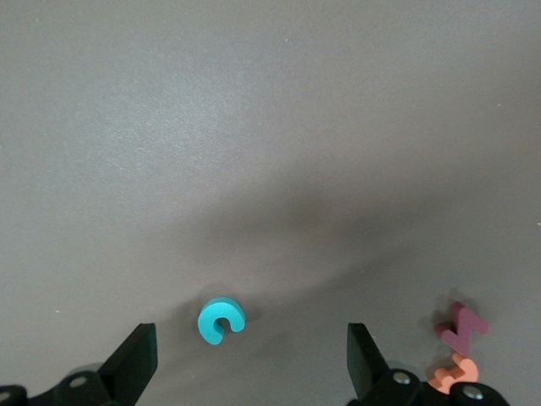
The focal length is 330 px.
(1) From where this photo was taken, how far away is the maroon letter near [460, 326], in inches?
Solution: Approx. 7.4 inches
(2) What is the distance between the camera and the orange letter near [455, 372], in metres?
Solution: Approx. 0.196 metres
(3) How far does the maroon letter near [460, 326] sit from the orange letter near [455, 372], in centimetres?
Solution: Approx. 3.2 centimetres
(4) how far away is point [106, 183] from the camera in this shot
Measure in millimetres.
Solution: Approx. 174 millimetres
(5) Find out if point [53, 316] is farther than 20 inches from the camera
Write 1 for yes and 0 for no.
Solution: 0
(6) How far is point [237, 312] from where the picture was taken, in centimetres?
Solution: Approx. 17.8 centimetres
